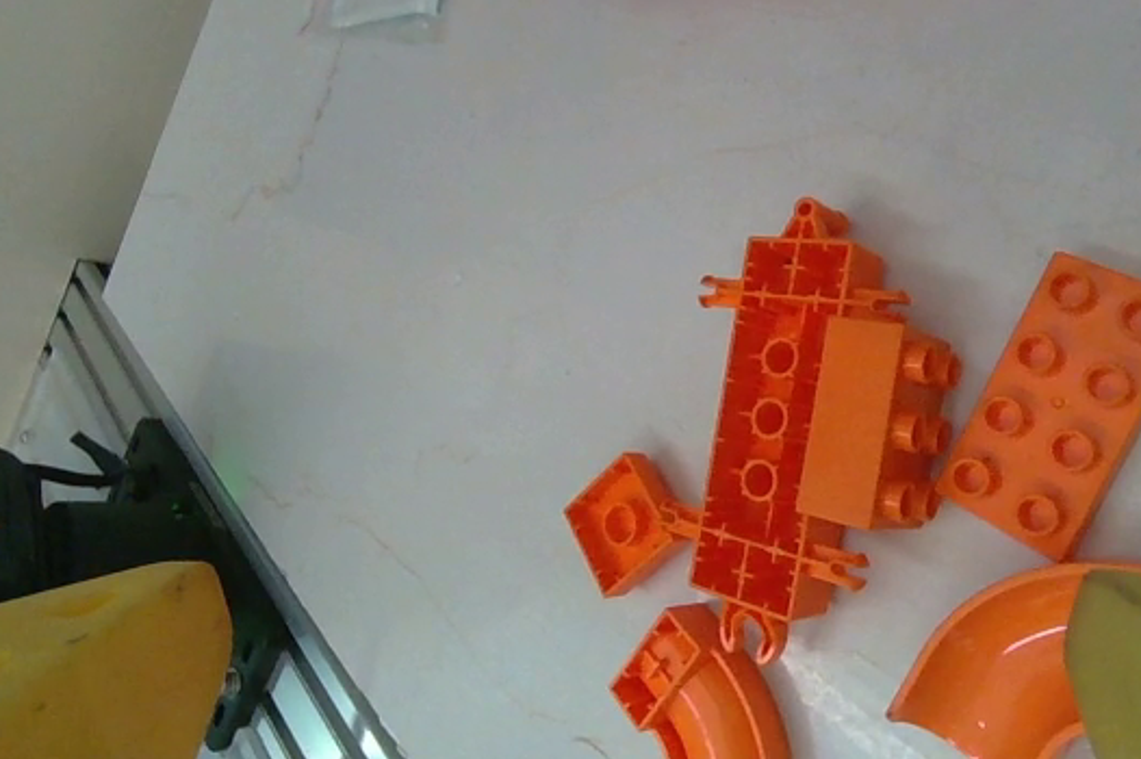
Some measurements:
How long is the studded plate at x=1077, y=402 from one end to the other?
2.5 inches.
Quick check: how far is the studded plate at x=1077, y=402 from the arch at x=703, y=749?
5.1 inches.
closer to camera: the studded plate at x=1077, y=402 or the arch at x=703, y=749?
The studded plate.
